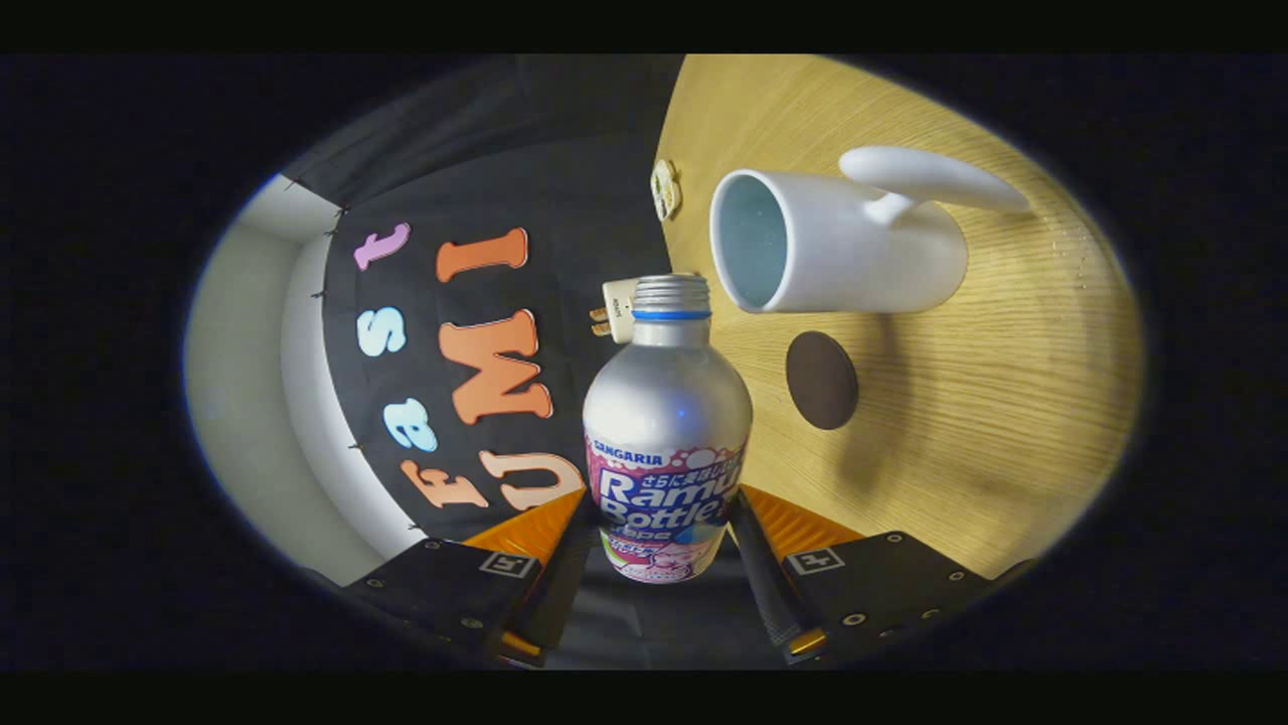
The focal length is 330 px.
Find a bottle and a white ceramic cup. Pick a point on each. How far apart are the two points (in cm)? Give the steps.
Bottle: pixel (668, 401), depth: about 10.1 cm
White ceramic cup: pixel (829, 245), depth: about 9.4 cm
Difference across the image: about 8.3 cm
Depth difference = 10.1 - 9.4 = 0.7 cm
Straight-line distance = sqrt(difference across the image^2 + depth difference^2) = sqrt(8.3^2 + 0.7^2) = 8.3 cm
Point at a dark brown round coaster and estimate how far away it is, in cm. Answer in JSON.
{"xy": [820, 369], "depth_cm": 25.4}
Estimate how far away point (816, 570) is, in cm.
6.4
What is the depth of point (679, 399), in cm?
10.1
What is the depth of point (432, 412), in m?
0.902
